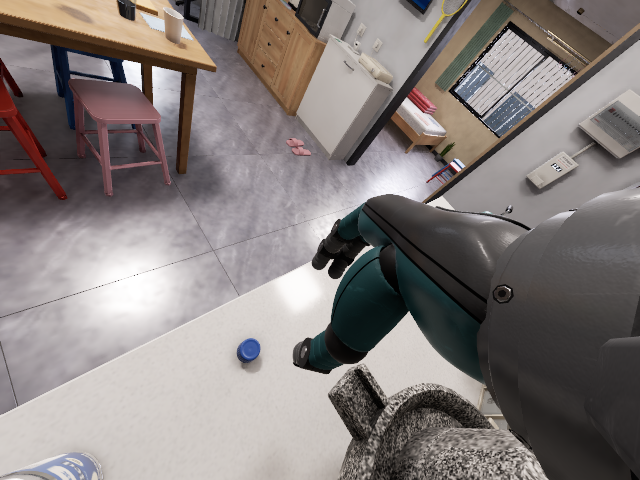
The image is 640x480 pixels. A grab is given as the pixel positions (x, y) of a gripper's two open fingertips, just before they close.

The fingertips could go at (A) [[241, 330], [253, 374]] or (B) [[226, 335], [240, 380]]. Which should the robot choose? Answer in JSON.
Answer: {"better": "A", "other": "slips"}

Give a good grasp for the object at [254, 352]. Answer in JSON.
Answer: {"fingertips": [[238, 336], [256, 367]]}

